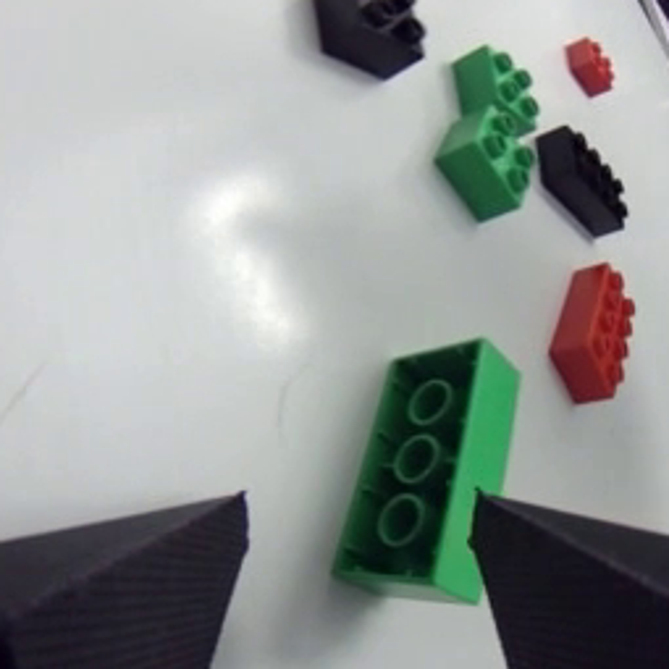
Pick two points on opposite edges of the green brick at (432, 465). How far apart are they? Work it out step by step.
Physical size ≈ 3.6 cm
Edges: (367, 453), (503, 480)
Size in pixels = √((503 − 367)² + (480 − 453)²) = 139 px
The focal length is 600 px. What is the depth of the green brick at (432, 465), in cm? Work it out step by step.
Distance from the camera = focal length × physical size ÷ size in pixels = 600 × 3.6 ÷ 139 = 15.5 cm
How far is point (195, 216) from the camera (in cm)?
13.2
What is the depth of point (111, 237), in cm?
11.5
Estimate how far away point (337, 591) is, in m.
0.139
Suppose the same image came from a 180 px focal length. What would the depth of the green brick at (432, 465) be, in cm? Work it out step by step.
Distance from the camera = focal length × physical size ÷ size in pixels = 180 × 3.6 ÷ 139 = 4.7 cm
